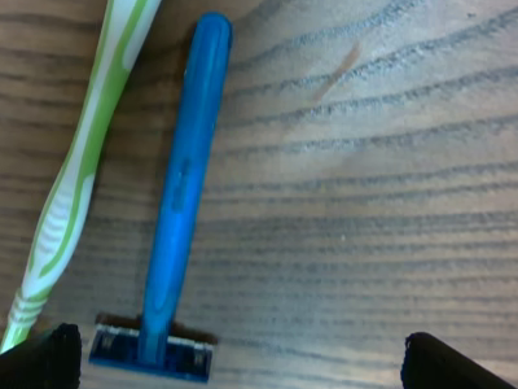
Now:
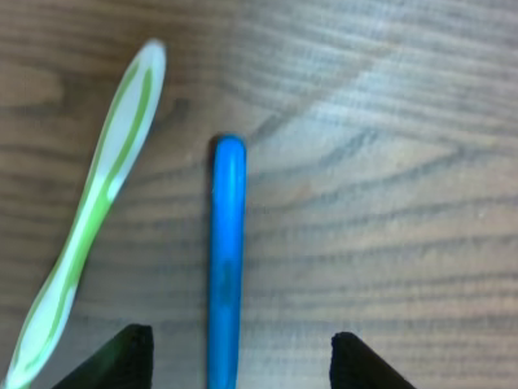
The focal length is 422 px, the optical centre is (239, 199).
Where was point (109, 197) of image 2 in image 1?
[125, 72]
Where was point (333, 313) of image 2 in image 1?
[389, 207]
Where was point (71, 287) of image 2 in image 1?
[88, 178]
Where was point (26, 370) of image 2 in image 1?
[40, 278]
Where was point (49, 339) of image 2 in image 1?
[67, 239]
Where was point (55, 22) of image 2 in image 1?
out of view
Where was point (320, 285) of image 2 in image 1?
[374, 173]
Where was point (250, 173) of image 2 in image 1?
[288, 34]
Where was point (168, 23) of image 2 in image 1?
out of view
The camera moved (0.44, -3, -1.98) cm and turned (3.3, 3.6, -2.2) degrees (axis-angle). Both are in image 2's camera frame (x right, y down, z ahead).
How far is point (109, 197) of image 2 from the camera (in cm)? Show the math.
Match in image 1: (125, 72)
Lens distortion: small
With the camera's turn undone = (125, 72) rotated by (-3.3, -3.6, 2.2) degrees = (103, 91)
Parallax in y = 91 - 197 = -106 px
Pixels from centre = 91 - 199 = -108 px
Depth = (focal length × move down - pixels from centre × move ahead) / parallax = (422 × (-3) - (-108) × (-1.98)) / (-106) = (-1266 - 213.84) / (-106) = -1479.84 / (-106) = 14.0 cm
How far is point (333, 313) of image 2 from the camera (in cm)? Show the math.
Match in image 1: (389, 207)
Lens distortion: small
With the camera's turn undone = (389, 207) rotated by (-3.3, -3.6, 2.2) degrees = (359, 236)
Parallax in y = 236 - 313 = -77 px
Pixels from centre = 236 - 199 = 37 px
Depth = (focal length × move down - pixels from centre × move ahead) / parallax = (422 × (-3) - 37 × (-1.98)) / (-77) = (-1266 - (-73.26)) / (-77) = -1192.74 / (-77) = 15.5 cm
